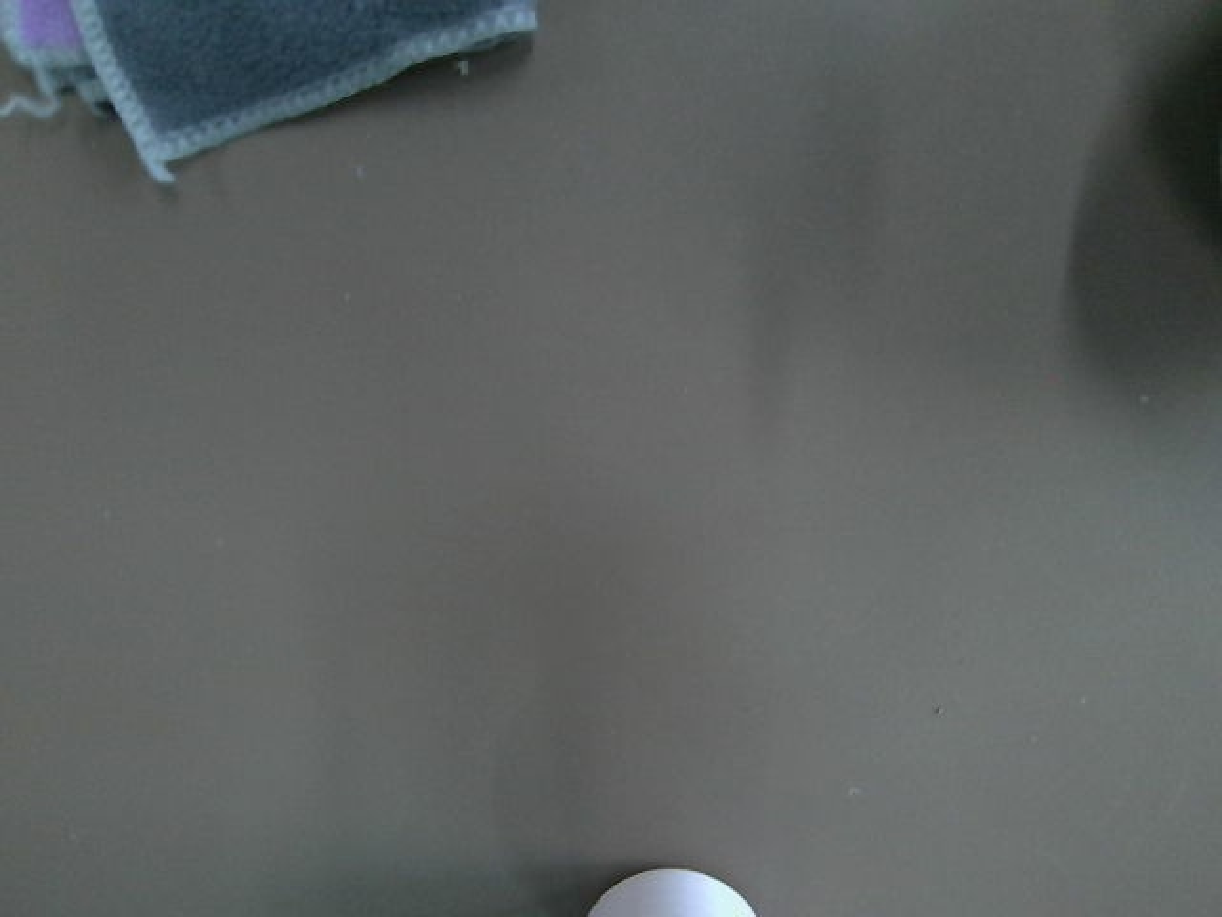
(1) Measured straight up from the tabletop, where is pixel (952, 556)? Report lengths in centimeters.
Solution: 0.0 cm
